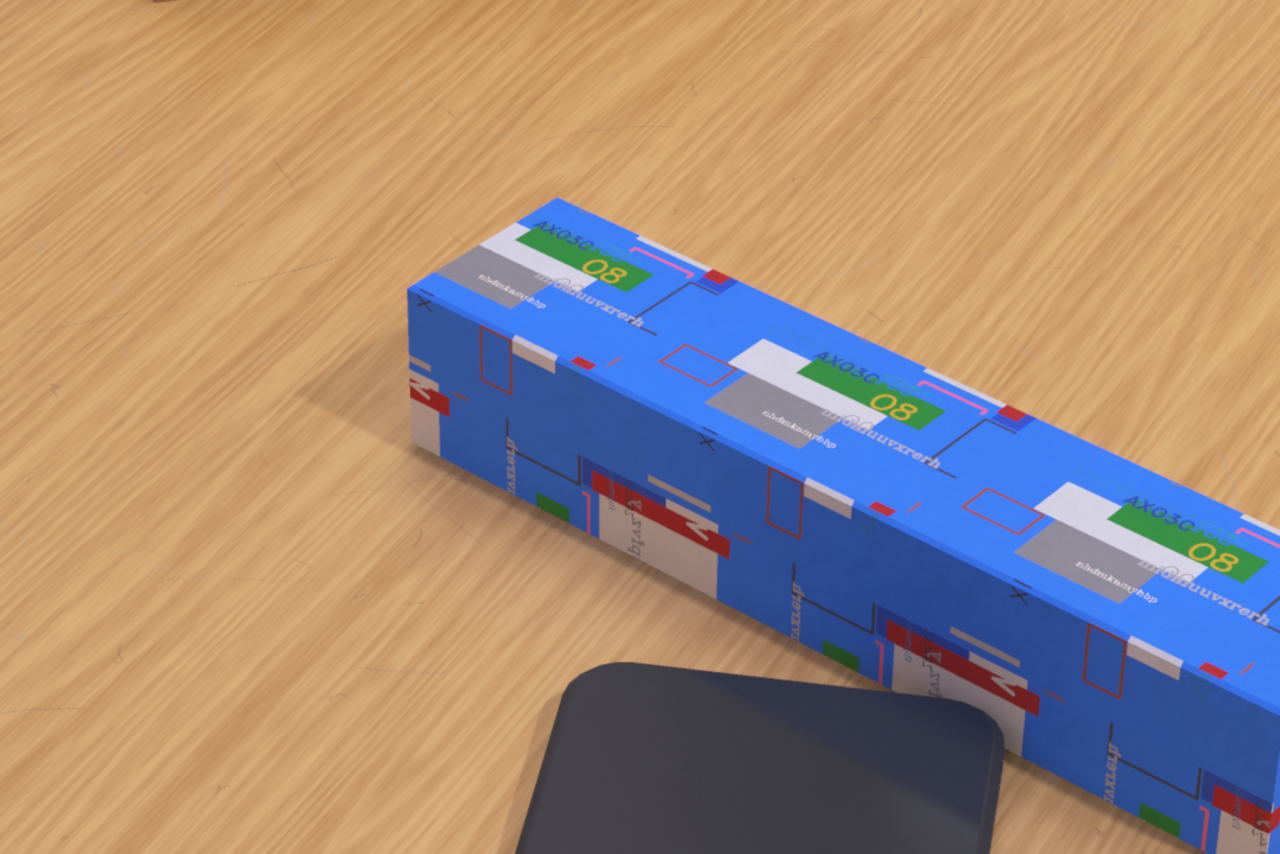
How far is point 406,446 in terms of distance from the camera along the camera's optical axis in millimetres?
756

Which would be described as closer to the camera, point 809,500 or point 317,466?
point 809,500

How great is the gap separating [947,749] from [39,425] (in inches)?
7.72

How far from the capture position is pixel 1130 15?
2.935 ft

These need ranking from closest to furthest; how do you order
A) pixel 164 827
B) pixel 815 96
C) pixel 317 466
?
pixel 164 827 → pixel 317 466 → pixel 815 96

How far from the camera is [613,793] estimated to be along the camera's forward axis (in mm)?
661

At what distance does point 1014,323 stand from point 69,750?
218 millimetres

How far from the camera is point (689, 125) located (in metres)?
0.853

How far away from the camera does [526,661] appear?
703mm

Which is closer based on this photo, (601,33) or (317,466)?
(317,466)

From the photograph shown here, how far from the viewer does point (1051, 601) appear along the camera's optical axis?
66.0 centimetres

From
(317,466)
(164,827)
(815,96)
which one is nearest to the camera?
(164,827)

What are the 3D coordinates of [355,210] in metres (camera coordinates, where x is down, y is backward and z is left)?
(-0.045, -0.824, 0.059)

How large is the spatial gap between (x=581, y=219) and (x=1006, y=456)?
10.7cm

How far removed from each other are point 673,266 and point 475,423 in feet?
0.154

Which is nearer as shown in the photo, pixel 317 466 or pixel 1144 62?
pixel 317 466

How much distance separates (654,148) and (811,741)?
0.208 m

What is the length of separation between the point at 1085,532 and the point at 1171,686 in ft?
0.120

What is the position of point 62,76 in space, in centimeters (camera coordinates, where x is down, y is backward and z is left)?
(-7.6, -86.8, 12.6)

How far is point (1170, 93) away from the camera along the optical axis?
2.843 feet

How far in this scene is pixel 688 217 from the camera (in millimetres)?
823

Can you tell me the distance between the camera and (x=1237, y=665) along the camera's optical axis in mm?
645

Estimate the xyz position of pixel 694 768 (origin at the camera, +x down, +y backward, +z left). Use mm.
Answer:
(57, -667, -9)
